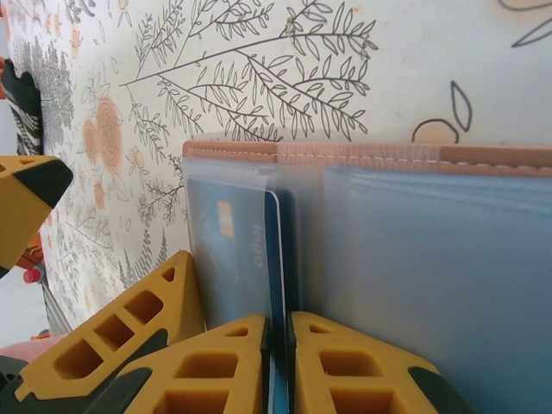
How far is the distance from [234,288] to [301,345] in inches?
1.68

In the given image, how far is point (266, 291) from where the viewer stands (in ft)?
0.316

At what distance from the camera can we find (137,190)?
18.8cm

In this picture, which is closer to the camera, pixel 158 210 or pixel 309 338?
pixel 309 338

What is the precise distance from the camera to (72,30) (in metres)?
0.231

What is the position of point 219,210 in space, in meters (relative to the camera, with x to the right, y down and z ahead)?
(-0.019, 0.001, 0.110)

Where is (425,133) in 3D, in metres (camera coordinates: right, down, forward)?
(0.030, -0.015, 0.069)

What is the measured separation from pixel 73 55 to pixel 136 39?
0.369 feet

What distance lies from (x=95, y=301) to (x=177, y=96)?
247mm

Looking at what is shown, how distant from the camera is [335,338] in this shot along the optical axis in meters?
0.075

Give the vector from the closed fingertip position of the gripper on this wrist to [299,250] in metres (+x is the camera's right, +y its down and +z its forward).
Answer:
(0.006, -0.022, -0.001)

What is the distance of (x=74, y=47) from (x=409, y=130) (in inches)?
9.85

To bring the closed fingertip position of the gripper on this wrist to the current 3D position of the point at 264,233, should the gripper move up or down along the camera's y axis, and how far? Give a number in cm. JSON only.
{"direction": "up", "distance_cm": 2.7}

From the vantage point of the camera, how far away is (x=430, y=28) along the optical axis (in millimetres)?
65

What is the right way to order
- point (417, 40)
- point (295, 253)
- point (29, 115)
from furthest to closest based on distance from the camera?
point (29, 115) > point (295, 253) > point (417, 40)

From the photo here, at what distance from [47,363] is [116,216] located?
13.9 centimetres

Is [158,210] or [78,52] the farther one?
[78,52]

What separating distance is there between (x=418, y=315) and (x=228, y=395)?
40mm

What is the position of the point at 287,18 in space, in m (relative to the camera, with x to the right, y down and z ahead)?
(0.003, -0.050, 0.090)

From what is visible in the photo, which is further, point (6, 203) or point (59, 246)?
point (59, 246)

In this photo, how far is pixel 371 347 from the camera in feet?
0.233

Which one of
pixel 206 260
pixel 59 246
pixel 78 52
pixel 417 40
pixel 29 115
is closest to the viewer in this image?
pixel 417 40

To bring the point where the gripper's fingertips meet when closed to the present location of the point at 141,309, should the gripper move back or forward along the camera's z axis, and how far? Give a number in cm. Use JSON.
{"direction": "forward", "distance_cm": 2.4}

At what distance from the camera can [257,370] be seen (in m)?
0.063

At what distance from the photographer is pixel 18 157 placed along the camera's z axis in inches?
6.60

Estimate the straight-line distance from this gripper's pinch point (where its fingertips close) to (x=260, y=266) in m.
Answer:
0.018

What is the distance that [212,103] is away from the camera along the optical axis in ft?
0.400
